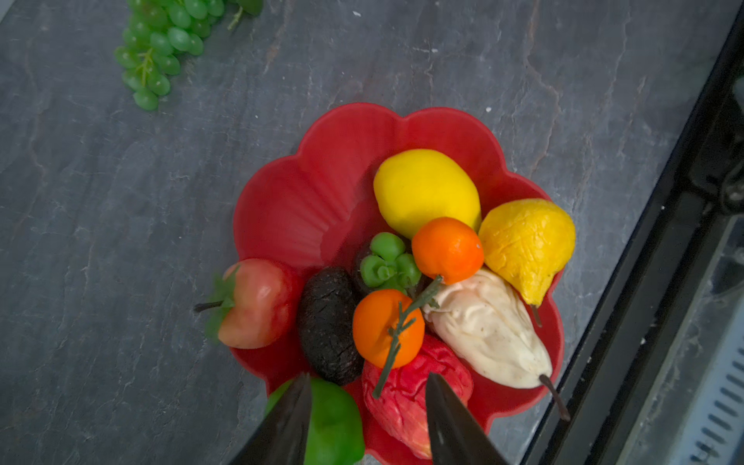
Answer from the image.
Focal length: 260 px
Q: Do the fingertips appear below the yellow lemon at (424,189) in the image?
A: Yes.
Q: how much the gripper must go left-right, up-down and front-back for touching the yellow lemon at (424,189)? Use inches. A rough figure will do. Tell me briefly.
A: You'd move 2 inches to the right, 1 inch up and 5 inches forward.
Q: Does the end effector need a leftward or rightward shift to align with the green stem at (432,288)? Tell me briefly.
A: Confirmed: right.
